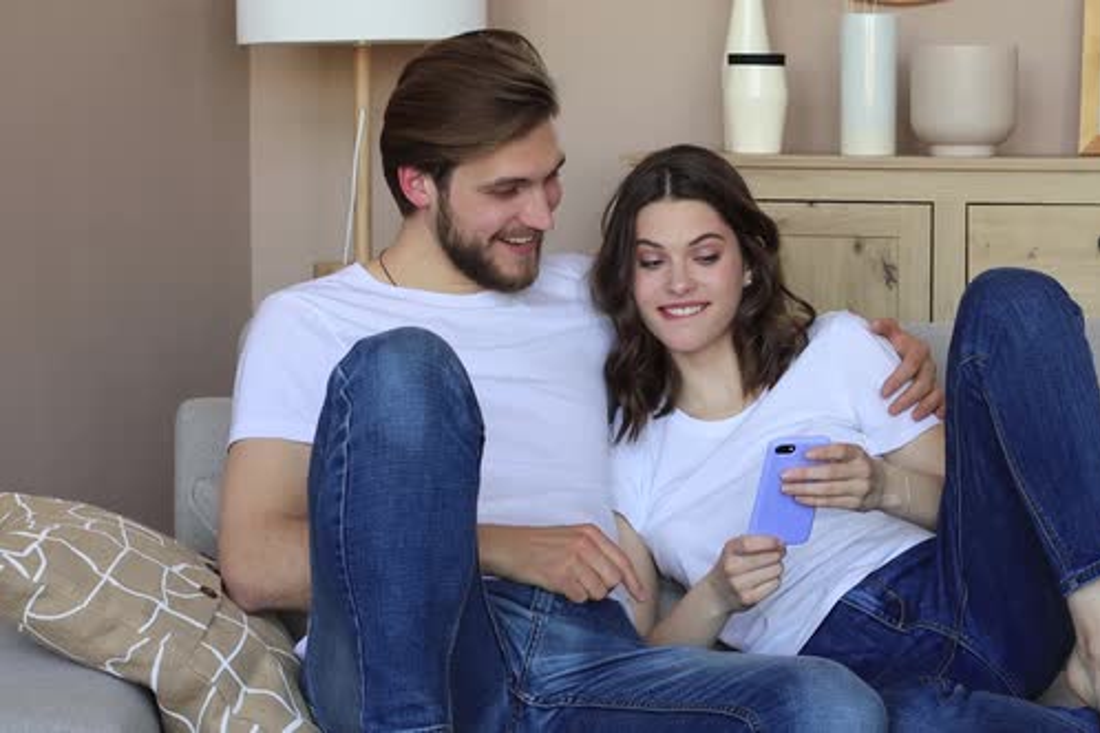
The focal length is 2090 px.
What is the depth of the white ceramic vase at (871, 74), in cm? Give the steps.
Edges: (869, 10), (868, 156)
Actual span ≈ 26.2 cm
Apparent span = √((869 - 868)² + (156 - 10)²) = 146 px
Distance from the camera = focal length · actual span / apparent span = 2090 · 26.2 / 146 = 375.1 cm
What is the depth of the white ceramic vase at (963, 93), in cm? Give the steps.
Edges: (963, 43), (963, 157)
Actual span ≈ 20.3 cm
Apparent span = 157 - 43 = 114 px
Distance from the camera = focal length · actual span / apparent span = 2090 · 20.3 / 114 = 372.2 cm
